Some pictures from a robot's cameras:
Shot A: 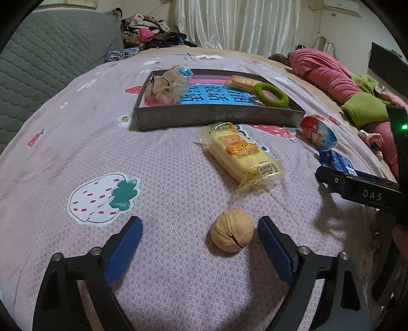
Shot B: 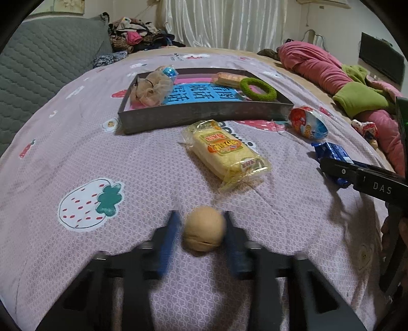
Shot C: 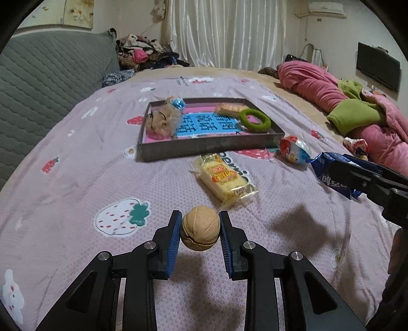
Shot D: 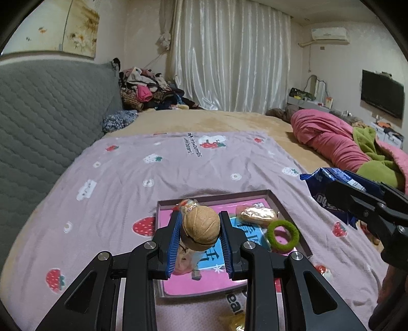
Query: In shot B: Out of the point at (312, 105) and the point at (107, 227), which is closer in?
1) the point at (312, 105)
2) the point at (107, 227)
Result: 2
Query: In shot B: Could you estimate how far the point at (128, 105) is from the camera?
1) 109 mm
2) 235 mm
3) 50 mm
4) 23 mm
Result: 2
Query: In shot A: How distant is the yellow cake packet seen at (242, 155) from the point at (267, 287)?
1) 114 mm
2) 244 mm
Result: 1
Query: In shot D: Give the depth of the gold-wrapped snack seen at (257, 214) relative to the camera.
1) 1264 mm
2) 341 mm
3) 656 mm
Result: 2
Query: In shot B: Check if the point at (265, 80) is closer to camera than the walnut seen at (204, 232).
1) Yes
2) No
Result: 2
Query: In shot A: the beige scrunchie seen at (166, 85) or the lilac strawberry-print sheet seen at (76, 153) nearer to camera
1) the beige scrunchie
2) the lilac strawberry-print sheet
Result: 2
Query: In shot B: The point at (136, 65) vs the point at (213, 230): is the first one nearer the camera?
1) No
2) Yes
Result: 1
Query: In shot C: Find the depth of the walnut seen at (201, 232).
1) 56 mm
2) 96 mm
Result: 2
